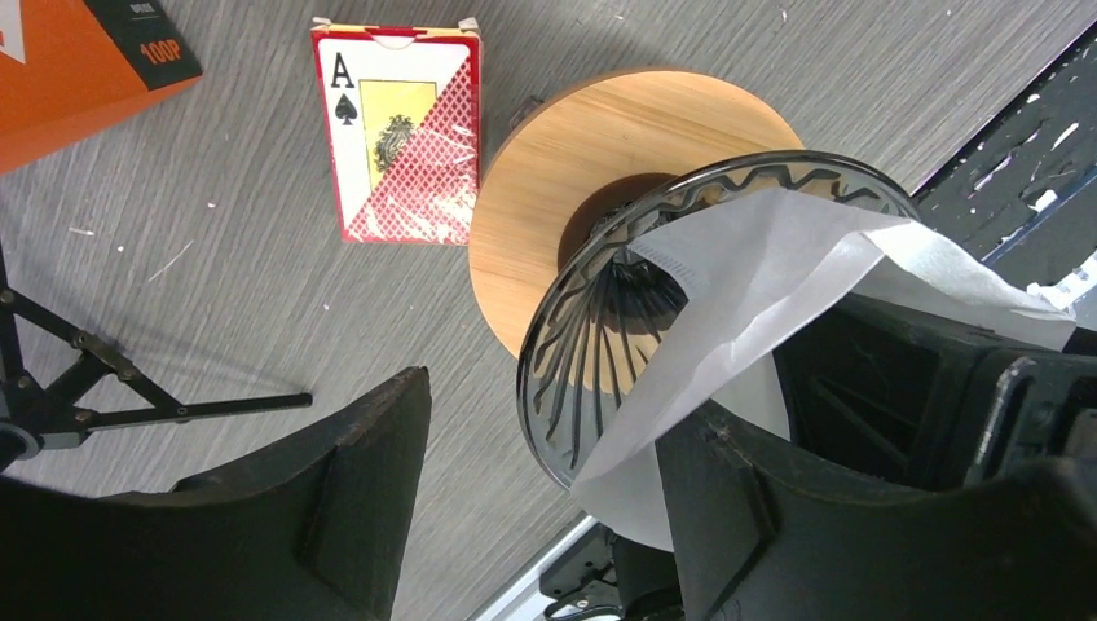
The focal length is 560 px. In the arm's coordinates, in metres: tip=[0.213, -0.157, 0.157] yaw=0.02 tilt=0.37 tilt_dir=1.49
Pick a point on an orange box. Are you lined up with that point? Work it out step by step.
Orange box: pixel (97, 57)
Where the gripper would land: (538, 380)
Gap right in the image ≈ -0.143 m
Gap up in the image ≈ 0.074 m
Image right, in the arm's axes = (cos(yaw), sin(yaw)) = (cos(0.02), sin(0.02)) = (1.000, 0.020)
Image up, in the arm's axes = (-sin(yaw), cos(yaw)) = (-0.020, 1.000)
Move = gap right × image right + gap up × image up = -0.143 × (1.000, 0.020) + 0.074 × (-0.020, 1.000) = (-0.144, 0.071) m
Target = tip + move = (0.213, -0.157) + (-0.144, 0.071) = (0.069, -0.086) m
Length of the move = √((-0.144)² + 0.071²) = 0.161 m
Lined up (within 0.02 m)? 0.161 ≥ 0.02, so no
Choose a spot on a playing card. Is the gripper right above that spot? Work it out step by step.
Playing card: pixel (397, 74)
Where the gripper would land: (538, 380)
Gap right in the image ≈ -0.053 m
Gap up in the image ≈ 0.064 m
Image right, in the arm's axes = (cos(yaw), sin(yaw)) = (cos(0.02), sin(0.02)) = (1.000, 0.020)
Image up, in the arm's axes = (-sin(yaw), cos(yaw)) = (-0.020, 1.000)
Move = gap right × image right + gap up × image up = -0.053 × (1.000, 0.020) + 0.064 × (-0.020, 1.000) = (-0.054, 0.063) m
Target = tip + move = (0.213, -0.157) + (-0.054, 0.063) = (0.159, -0.094) m
Length of the move = √((-0.054)² + 0.063²) = 0.083 m
Lined up (within 0.02 m)? 0.083 ≥ 0.02, so no
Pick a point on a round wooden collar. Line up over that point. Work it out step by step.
Round wooden collar: pixel (642, 126)
Where the gripper would land: (538, 380)
Gap right in the image ≈ 0.033 m
Gap up in the image ≈ 0.056 m
Image right, in the arm's axes = (cos(yaw), sin(yaw)) = (cos(0.02), sin(0.02)) = (1.000, 0.020)
Image up, in the arm's axes = (-sin(yaw), cos(yaw)) = (-0.020, 1.000)
Move = gap right × image right + gap up × image up = 0.033 × (1.000, 0.020) + 0.056 × (-0.020, 1.000) = (0.032, 0.057) m
Target = tip + move = (0.213, -0.157) + (0.032, 0.057) = (0.245, -0.100) m
Length of the move = √(0.032² + 0.057²) = 0.065 m
Lined up already (within 0.02 m)? 0.065 ≥ 0.02, so no
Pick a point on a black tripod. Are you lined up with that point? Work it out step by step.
Black tripod: pixel (43, 421)
Where the gripper would land: (538, 380)
Gap right in the image ≈ -0.224 m
Gap up in the image ≈ -0.077 m
Image right, in the arm's axes = (cos(yaw), sin(yaw)) = (cos(0.02), sin(0.02)) = (1.000, 0.020)
Image up, in the arm's axes = (-sin(yaw), cos(yaw)) = (-0.020, 1.000)
Move = gap right × image right + gap up × image up = -0.224 × (1.000, 0.020) + (-0.077) × (-0.020, 1.000) = (-0.222, -0.081) m
Target = tip + move = (0.213, -0.157) + (-0.222, -0.081) = (-0.009, -0.238) m
Length of the move = √((-0.222)² + (-0.081)²) = 0.236 m
Lined up (within 0.02 m)? 0.236 ≥ 0.02, so no
